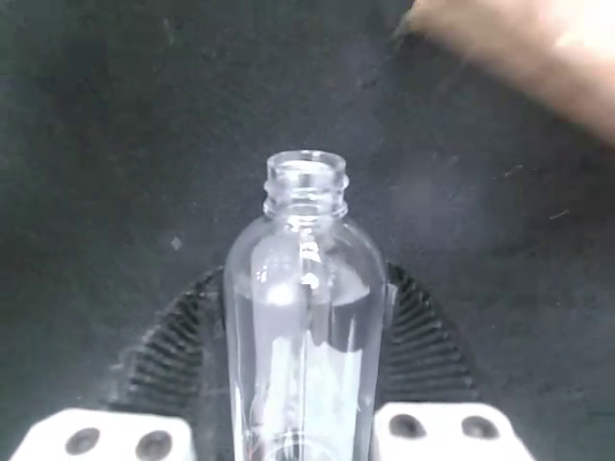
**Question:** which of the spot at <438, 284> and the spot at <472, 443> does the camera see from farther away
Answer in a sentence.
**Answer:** Between the spot at <438, 284> and the spot at <472, 443>, the greater distance from the camera belongs to the spot at <438, 284>.

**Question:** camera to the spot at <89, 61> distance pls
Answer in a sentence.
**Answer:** From the lens, the spot at <89, 61> is about 12.4 cm away.

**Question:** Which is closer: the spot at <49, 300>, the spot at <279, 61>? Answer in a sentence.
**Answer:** The nearer to the camera, of the spot at <49, 300> and the spot at <279, 61>, is the spot at <279, 61>.

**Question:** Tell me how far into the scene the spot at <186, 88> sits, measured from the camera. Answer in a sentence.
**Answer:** Along the camera's viewing axis, the spot at <186, 88> is 12.6 cm out.

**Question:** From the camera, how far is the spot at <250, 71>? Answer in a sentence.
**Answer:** Looking through the camera, the spot at <250, 71> is about 12.5 cm away.

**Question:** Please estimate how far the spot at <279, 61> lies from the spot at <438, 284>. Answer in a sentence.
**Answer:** The distance separating the spot at <279, 61> and the spot at <438, 284> is roughly 8.8 cm.

